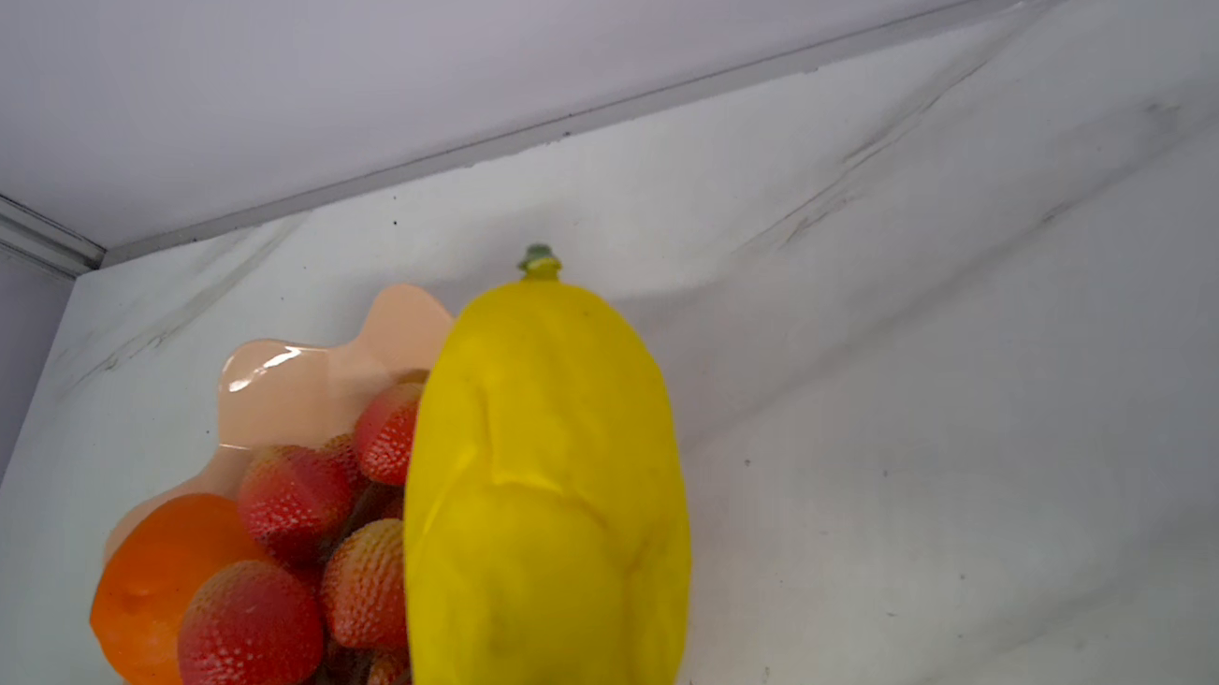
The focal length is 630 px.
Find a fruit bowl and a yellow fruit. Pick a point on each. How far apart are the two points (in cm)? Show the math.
Fruit bowl: pixel (297, 394), depth ≈ 27.7 cm
Yellow fruit: pixel (545, 496), depth ≈ 7.4 cm
Offset across the image ≈ 10.8 cm
Depth offset = 27.7 - 7.4 = 20.3 cm
Total distance = √(offset across the image² + depth offset²) = √(10.8² + 20.3²) = 23.0 cm
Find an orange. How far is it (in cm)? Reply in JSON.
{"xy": [190, 538], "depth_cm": 23.4}
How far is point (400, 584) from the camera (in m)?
0.196
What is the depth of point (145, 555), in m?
0.231
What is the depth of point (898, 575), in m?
0.188
